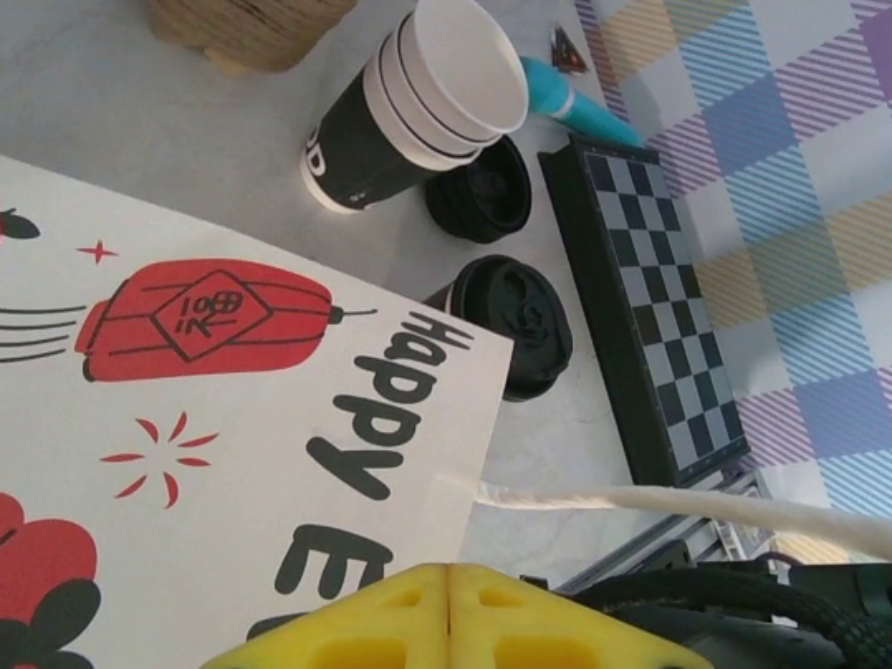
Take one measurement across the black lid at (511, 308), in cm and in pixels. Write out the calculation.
Physical size ≈ 8.2 cm
Endpoints: (483, 259), (552, 381)
Apparent size = √((552 - 483)² + (381 - 259)²) = 140 px
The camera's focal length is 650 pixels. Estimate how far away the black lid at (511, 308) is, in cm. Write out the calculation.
Depth = focal length × physical size / apparent size = 650 × 8.2 / 140 = 38.1 cm
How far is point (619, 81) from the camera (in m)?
0.86
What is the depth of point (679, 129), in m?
0.81
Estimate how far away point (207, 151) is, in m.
0.40
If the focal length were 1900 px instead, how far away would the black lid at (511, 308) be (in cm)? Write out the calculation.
Depth = focal length × physical size / apparent size = 1900 × 8.2 / 140 = 111.3 cm
